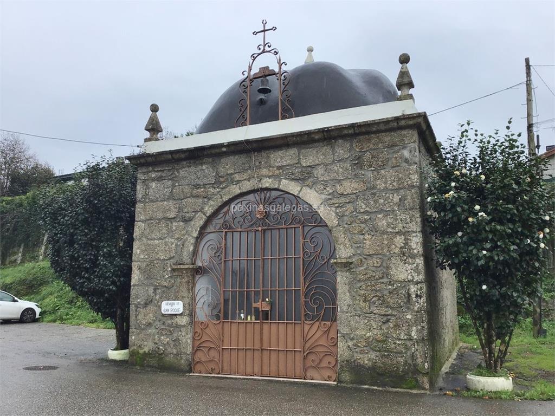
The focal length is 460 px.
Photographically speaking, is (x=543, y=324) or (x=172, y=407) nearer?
(x=172, y=407)

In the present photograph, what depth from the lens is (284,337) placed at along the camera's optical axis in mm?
5852

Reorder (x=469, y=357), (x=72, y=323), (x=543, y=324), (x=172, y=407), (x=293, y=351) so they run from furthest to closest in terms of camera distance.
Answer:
1. (x=72, y=323)
2. (x=543, y=324)
3. (x=469, y=357)
4. (x=293, y=351)
5. (x=172, y=407)

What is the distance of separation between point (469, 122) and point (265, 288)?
3.35 metres

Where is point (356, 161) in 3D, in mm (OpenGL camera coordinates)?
(1004, 597, -5797)

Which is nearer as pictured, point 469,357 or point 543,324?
point 469,357

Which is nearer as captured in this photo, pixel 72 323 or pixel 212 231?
pixel 212 231

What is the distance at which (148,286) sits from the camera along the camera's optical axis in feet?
21.8

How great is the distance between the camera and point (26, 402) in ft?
15.4

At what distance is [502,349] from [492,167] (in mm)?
2126

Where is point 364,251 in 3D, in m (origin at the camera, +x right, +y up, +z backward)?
(1.06, -0.52, -5.54)

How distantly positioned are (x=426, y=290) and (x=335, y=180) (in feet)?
5.71

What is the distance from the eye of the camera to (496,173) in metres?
5.27

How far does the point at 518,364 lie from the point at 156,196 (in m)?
5.97

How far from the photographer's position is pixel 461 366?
6.61 metres

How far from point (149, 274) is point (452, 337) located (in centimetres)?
504

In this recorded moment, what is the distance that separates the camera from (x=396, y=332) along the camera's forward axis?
5.24 metres

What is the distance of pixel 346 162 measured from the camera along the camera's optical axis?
584 cm

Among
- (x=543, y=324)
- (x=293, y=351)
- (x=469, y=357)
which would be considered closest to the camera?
(x=293, y=351)

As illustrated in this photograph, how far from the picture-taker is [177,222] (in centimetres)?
665

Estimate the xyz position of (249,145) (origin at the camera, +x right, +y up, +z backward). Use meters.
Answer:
(-0.39, 0.86, -6.33)

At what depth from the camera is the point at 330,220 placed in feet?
18.9

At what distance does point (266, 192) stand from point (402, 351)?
8.74 feet
